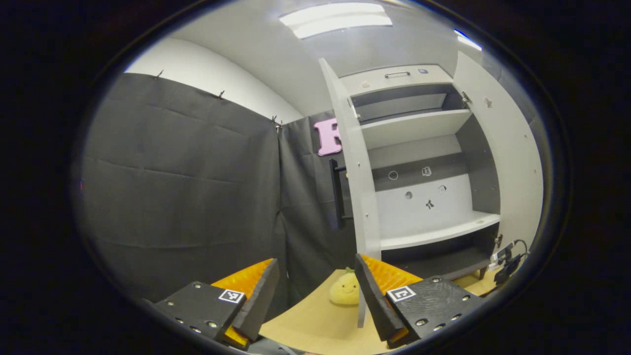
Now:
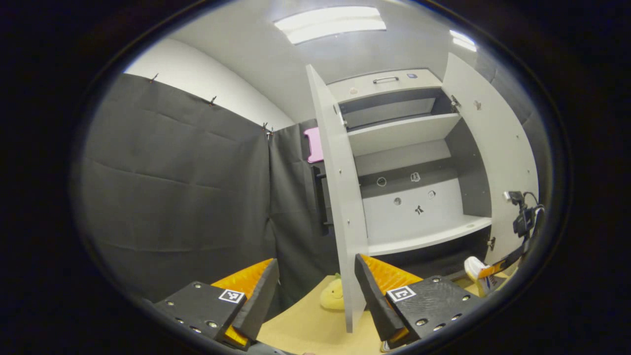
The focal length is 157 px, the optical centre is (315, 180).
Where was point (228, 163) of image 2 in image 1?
[238, 157]
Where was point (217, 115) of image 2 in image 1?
[226, 109]
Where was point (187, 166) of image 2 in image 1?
[196, 161]
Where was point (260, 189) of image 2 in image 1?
[270, 183]
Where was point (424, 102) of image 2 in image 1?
[435, 98]
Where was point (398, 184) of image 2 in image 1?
[409, 178]
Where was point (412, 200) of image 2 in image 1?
[423, 194]
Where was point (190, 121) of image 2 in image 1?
[198, 116]
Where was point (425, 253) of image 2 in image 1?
[434, 248]
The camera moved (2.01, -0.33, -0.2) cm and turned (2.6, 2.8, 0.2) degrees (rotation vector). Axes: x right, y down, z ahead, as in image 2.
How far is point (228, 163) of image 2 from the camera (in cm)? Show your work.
In image 1: (238, 157)
Lens distortion: too large to triangulate
Depth by eye ≈ 98.8 cm
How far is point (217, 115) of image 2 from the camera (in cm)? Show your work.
In image 1: (226, 109)
Lens distortion: too large to triangulate
Depth by eye ≈ 97.5 cm
